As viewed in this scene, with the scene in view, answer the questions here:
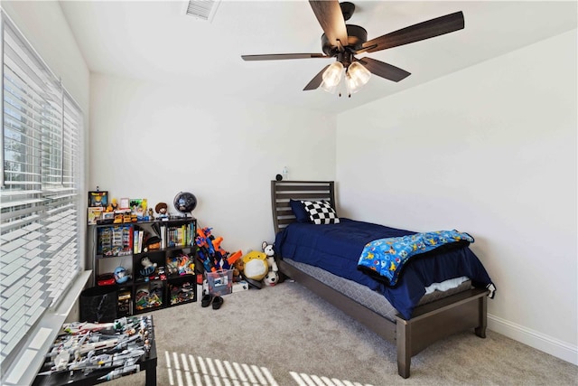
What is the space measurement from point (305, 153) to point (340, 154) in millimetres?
621

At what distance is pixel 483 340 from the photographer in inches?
87.1

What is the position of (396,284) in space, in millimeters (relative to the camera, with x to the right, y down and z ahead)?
(740, 631, 1805)

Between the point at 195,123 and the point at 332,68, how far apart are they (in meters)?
2.11

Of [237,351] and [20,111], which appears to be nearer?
[20,111]

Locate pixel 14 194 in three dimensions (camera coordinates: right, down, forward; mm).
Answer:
(-1213, 8, 1154)

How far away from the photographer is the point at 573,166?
1973mm

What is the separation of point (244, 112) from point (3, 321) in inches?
120

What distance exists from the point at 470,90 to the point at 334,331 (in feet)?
8.65

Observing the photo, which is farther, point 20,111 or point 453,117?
point 453,117

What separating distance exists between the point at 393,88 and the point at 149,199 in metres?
3.17

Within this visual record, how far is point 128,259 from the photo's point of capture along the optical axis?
2.86 m

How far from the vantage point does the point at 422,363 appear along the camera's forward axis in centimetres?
191

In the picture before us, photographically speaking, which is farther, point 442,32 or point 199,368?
point 199,368

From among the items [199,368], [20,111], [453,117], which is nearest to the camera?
[20,111]

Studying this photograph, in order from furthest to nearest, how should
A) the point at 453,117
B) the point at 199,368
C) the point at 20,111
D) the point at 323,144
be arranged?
1. the point at 323,144
2. the point at 453,117
3. the point at 199,368
4. the point at 20,111

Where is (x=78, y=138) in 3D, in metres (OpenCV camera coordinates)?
(-1.96, -0.50, 2.43)

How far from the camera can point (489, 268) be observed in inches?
95.3

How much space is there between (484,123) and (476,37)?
2.58 feet

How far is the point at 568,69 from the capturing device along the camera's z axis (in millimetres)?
1999

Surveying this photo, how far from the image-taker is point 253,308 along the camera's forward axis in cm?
273

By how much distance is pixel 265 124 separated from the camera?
375cm

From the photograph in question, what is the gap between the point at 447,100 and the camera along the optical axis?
276cm
